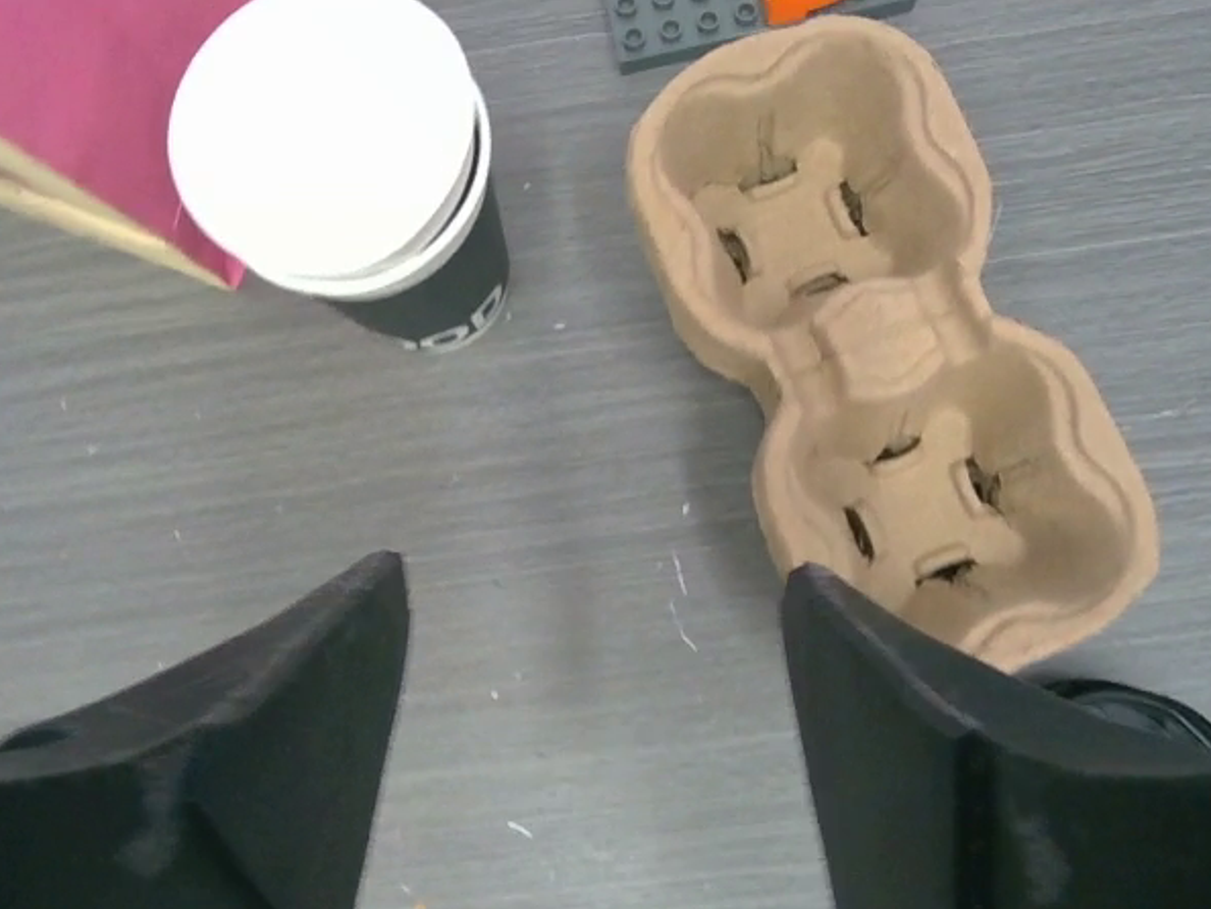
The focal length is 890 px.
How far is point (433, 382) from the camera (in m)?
0.364
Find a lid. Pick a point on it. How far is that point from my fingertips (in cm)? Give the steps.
Where the fingertips would meet: at (593, 583), depth ~ 14.9 cm
Lid: at (319, 137), depth ~ 24.5 cm
Forward = object depth - fingertip depth = 24.5 - 14.9 = 9.6 cm
Right of the fingertips ~ -7.8 cm
Down from the fingertips ~ -11.2 cm
Straight-line distance = sqrt(forward**2 + right**2 + down**2) = sqrt(9.6**2 + (-7.8)**2 + (-11.2)**2) = 16.7 cm
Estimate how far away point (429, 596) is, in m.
0.350
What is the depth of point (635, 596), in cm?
34.4
